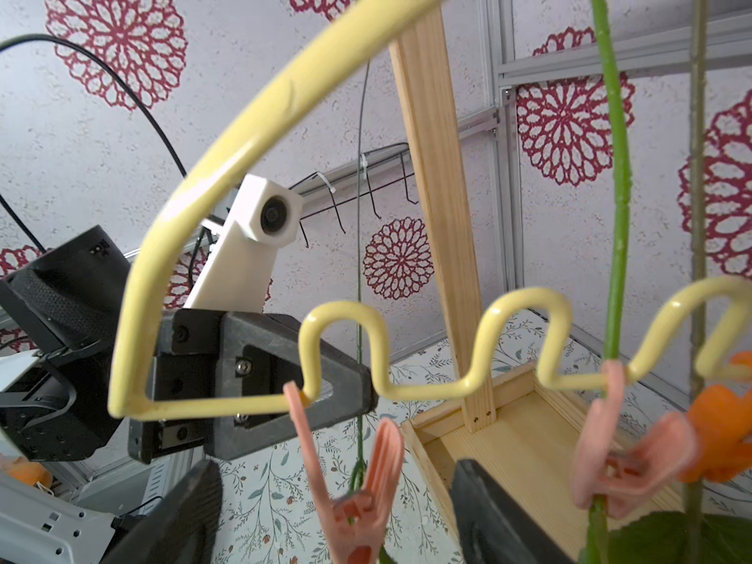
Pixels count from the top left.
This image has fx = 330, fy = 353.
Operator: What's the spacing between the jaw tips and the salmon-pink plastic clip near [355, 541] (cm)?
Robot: 3.0
